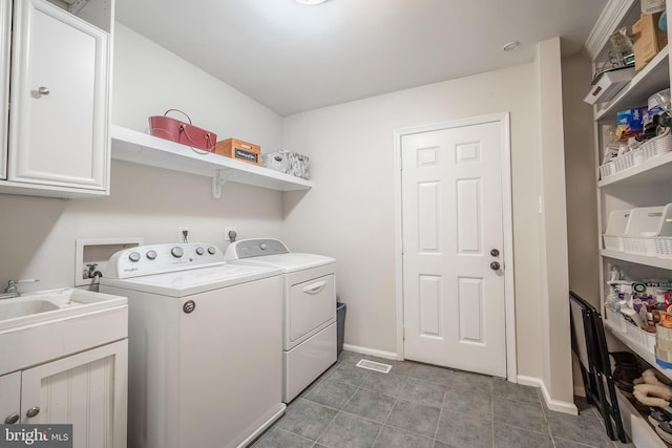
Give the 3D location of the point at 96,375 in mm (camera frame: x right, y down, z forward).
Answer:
(-955, 602, 1083)

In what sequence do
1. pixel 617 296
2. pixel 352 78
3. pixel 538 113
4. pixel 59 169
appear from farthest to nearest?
1. pixel 352 78
2. pixel 538 113
3. pixel 617 296
4. pixel 59 169

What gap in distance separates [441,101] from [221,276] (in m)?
2.21

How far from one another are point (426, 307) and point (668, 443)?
4.49ft

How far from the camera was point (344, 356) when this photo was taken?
2541 millimetres

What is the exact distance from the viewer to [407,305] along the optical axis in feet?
7.98

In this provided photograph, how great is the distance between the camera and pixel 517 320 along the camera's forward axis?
2078 millimetres

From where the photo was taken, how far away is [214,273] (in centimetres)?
156

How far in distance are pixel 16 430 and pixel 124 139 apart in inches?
46.9

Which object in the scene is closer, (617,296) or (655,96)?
(655,96)

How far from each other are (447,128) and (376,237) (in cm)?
113

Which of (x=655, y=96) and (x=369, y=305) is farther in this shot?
(x=369, y=305)

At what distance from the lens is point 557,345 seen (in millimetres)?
1771

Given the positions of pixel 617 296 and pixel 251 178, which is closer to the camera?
pixel 617 296

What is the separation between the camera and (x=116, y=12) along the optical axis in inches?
62.1

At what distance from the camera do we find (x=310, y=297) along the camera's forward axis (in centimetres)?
204

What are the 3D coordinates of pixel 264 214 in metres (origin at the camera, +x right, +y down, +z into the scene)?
(-0.73, -0.10, 2.78)

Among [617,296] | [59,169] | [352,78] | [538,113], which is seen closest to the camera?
[59,169]

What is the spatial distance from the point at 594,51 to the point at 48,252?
345 centimetres

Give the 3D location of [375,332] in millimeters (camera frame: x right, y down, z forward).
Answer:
(369, 1014, 2551)

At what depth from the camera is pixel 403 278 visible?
2.45 metres

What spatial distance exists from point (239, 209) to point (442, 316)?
79.1 inches

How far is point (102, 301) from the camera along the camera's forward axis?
1115 mm
